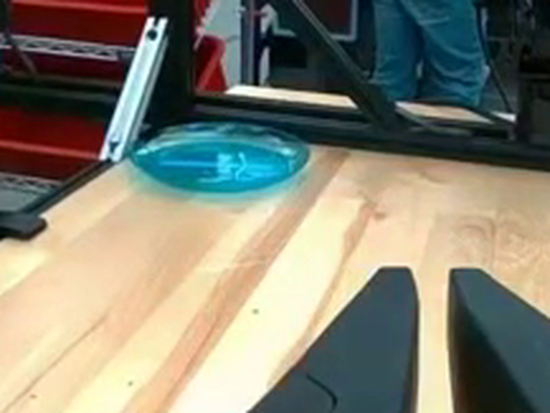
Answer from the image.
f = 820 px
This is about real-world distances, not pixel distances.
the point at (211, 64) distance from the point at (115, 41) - 29.1 cm
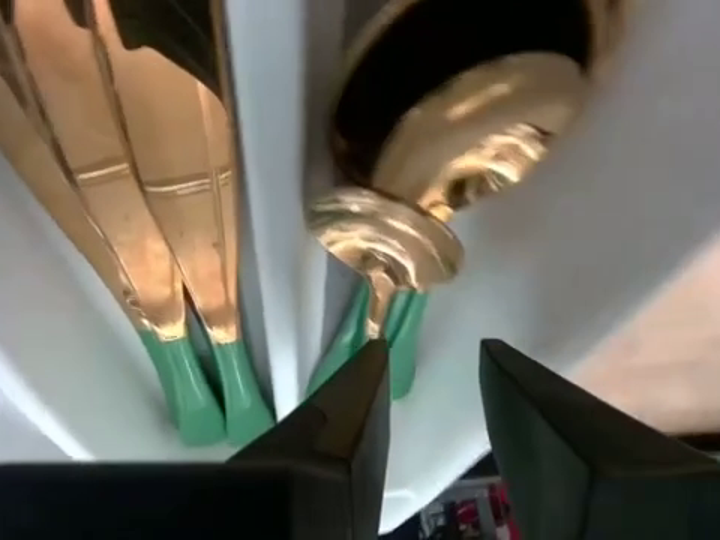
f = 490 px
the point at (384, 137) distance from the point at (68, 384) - 10.8 cm
